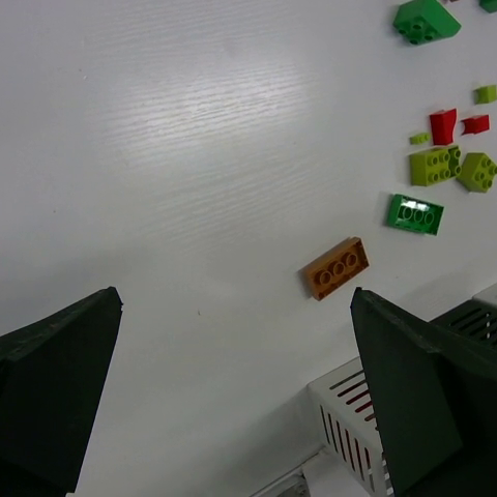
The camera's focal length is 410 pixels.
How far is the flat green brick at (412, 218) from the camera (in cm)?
41.0
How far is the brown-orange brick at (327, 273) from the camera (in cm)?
39.3
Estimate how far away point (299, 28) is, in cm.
32.0
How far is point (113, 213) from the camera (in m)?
0.29
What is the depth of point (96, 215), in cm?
28.2
